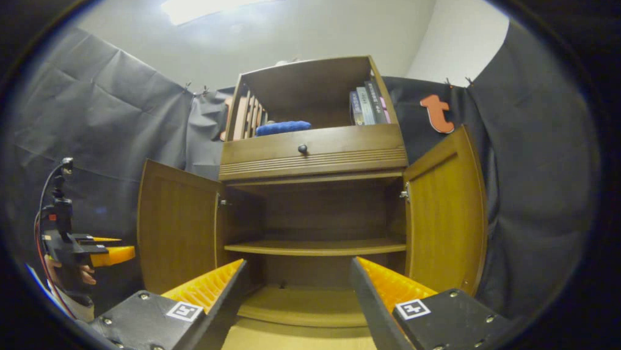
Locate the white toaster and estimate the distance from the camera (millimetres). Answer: I can't see the white toaster here.
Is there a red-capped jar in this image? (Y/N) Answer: N
The shoe cabinet at (311, 157) nearer to the lens than point (238, 59)? (Y/N) Answer: Y
Please compare point (242, 167) and point (150, 217) and say which is nearer to the camera. Answer: That would be point (150, 217).
From the camera, how far is the blue cloth at (283, 127)? Answer: Roughly 615mm from the viewpoint.
